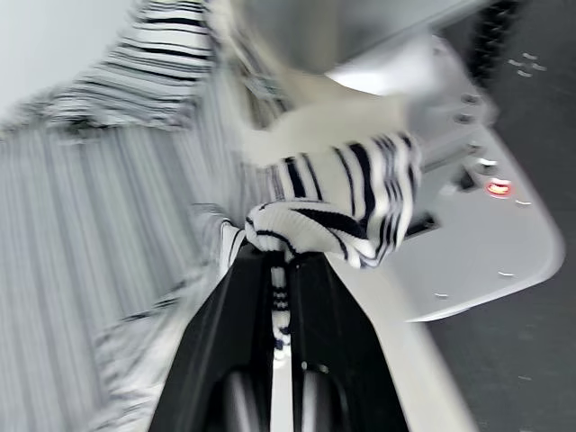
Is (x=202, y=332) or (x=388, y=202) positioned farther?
(x=388, y=202)

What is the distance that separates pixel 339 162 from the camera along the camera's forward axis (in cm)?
10.6

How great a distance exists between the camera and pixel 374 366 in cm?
5.6

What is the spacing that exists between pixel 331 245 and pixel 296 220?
1.3cm

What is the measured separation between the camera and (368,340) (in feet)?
0.20

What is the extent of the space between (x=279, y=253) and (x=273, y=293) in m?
0.01

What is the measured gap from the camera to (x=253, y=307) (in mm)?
63

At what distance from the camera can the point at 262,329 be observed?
0.06 metres

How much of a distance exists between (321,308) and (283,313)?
12mm

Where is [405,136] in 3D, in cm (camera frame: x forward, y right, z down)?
(11.4, 4.8, -4.0)

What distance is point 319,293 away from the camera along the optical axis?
2.63 inches

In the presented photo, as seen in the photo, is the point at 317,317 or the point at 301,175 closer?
the point at 317,317

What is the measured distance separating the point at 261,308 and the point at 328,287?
1.8cm

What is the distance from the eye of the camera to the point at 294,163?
10.8cm

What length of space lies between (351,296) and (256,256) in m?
0.03

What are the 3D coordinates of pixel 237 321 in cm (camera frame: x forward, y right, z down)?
(6.0, -1.2, 2.0)

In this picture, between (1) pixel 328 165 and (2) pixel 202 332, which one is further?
(1) pixel 328 165

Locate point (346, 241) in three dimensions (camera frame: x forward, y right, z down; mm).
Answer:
(91, 19, 4)

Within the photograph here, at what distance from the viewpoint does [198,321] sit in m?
0.06

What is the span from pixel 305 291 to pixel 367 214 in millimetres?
52

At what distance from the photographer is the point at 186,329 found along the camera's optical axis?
0.06m
